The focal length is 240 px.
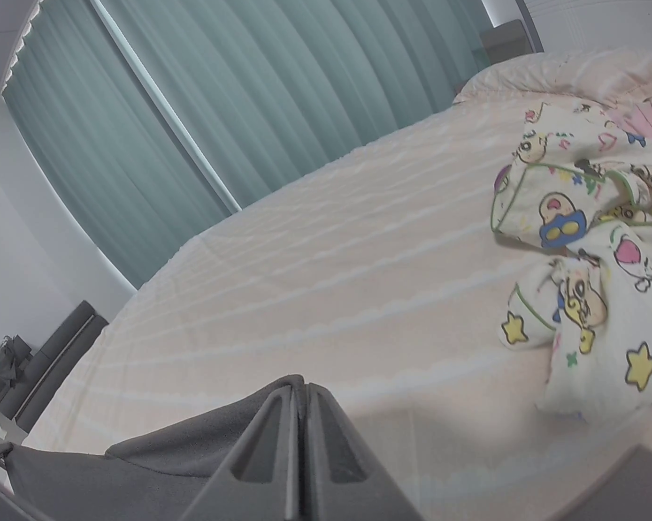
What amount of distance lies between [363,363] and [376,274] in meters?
0.115

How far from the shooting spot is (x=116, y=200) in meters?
1.459

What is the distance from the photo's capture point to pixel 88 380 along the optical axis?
0.426 m

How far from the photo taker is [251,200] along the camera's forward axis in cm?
146.9

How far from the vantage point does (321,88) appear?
1100 mm

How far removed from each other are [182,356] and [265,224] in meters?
0.454

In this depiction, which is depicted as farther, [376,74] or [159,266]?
[159,266]

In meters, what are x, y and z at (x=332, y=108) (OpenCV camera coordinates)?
(0.052, -0.794, 1.159)

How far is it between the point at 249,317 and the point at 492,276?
0.990 feet

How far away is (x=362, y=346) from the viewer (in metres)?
0.214

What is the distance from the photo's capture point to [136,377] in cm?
34.1

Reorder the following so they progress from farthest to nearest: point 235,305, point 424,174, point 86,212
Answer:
point 86,212 → point 424,174 → point 235,305

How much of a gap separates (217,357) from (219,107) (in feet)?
4.525

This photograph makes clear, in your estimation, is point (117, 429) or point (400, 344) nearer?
point (400, 344)

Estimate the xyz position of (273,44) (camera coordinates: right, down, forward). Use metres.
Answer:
(-0.230, -1.096, 0.961)

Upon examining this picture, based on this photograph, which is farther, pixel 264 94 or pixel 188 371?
pixel 264 94

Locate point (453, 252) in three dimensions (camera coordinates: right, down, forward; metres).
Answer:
(0.138, -0.009, 0.252)

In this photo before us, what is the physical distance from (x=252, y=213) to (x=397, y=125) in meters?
0.905

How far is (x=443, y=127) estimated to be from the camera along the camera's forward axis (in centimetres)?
61.8

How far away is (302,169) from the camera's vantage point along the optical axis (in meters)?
1.350

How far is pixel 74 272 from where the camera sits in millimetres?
1486

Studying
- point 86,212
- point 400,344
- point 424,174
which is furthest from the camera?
point 86,212

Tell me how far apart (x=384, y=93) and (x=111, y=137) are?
1.780 meters
